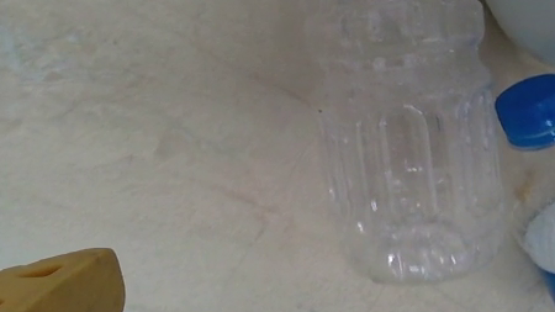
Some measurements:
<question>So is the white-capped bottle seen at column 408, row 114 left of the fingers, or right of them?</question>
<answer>For the white-capped bottle seen at column 408, row 114, it's right.</answer>
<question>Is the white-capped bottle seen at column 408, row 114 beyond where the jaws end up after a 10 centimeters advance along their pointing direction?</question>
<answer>no</answer>
